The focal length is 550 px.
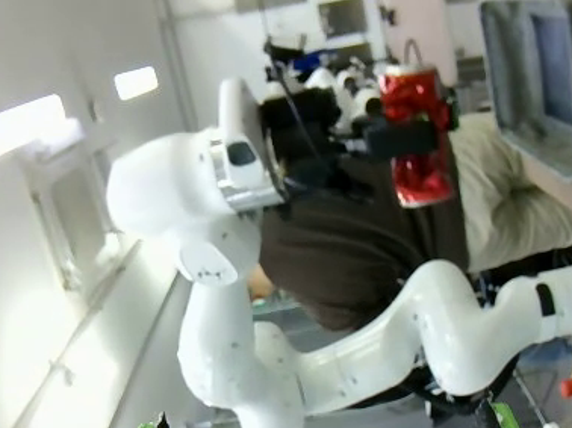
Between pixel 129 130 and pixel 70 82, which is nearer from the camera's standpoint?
pixel 70 82

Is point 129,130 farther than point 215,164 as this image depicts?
Yes

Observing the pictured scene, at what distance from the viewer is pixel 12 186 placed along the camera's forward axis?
2315 mm

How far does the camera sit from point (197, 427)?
12.492 ft

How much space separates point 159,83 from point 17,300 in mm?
3326

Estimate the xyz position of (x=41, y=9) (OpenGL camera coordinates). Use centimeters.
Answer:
(-143.6, 124.7, -294.2)

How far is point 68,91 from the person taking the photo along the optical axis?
3.135m

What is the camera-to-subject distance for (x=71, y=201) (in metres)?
2.869

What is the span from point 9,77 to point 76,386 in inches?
60.71

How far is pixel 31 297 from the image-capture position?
7.427 feet

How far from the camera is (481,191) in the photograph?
1473mm

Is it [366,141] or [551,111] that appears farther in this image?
[551,111]

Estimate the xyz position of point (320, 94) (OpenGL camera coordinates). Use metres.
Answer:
(0.030, 0.108, -0.493)

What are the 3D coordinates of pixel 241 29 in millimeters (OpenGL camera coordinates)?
(-493, 2064, -5959)

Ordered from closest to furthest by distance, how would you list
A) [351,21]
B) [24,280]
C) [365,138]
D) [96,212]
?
1. [365,138]
2. [24,280]
3. [96,212]
4. [351,21]

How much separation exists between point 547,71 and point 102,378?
99.87 inches

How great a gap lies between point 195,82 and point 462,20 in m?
4.729

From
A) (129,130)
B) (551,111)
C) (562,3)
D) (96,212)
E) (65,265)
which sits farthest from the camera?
(129,130)

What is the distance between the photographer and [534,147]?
737 mm

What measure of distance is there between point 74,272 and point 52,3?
1713mm

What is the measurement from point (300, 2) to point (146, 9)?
5.652 ft

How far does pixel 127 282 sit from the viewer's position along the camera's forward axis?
3.276m

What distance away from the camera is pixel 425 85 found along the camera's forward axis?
46.6cm
